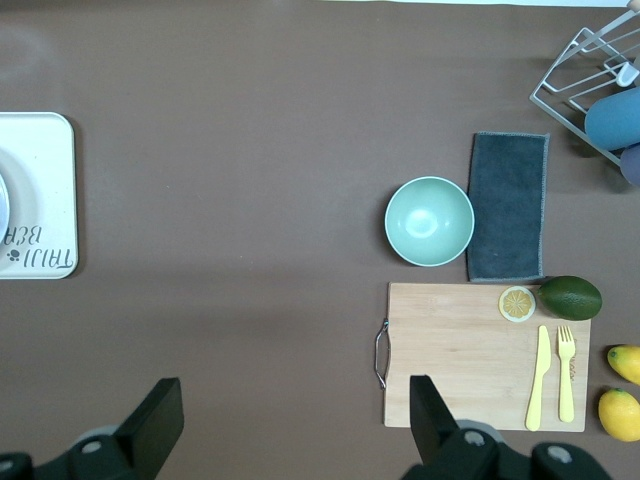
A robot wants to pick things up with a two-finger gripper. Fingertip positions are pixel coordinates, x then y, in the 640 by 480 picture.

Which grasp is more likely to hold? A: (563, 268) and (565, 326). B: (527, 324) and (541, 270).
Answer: A

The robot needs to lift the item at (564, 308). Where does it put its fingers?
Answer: [[557, 323], [574, 269]]

